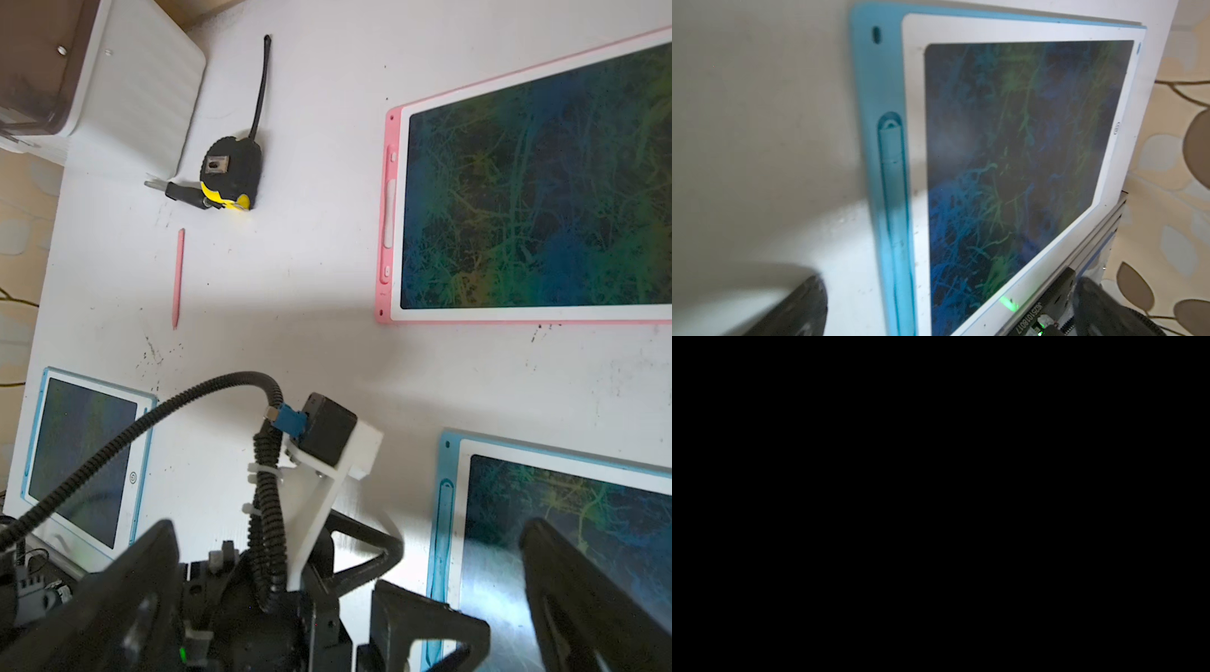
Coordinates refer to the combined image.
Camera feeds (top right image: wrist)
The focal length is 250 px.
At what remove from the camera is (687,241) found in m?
0.067

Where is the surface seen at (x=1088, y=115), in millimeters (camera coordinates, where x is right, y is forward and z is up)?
(121, 198, 40)

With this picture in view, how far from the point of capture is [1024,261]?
8.51 inches

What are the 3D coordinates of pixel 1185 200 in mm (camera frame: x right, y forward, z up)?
(385, 384, -47)

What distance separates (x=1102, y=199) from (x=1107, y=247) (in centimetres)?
19.4

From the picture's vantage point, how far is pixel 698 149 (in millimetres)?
62

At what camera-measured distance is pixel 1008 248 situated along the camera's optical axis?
18.6 cm

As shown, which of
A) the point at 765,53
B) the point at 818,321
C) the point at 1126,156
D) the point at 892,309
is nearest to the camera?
the point at 765,53

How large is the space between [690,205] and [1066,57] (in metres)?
0.177

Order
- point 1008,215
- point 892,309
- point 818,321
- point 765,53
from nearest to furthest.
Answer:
point 765,53
point 818,321
point 892,309
point 1008,215

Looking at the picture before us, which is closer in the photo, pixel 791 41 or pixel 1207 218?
pixel 791 41

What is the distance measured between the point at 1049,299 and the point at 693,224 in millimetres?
311

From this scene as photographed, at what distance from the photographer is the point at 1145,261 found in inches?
18.13

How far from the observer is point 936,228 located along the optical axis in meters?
0.127

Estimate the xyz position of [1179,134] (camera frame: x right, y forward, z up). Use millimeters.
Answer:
(360, 364, 49)

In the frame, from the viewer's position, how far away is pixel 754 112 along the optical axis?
67 millimetres

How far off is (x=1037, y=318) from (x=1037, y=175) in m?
0.176

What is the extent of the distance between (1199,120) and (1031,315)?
0.352 metres

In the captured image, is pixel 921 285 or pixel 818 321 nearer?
pixel 818 321

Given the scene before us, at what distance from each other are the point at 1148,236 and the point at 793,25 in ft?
1.886

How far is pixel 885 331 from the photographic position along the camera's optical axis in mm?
132

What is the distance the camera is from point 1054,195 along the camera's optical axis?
0.208 metres

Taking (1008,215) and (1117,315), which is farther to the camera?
(1008,215)
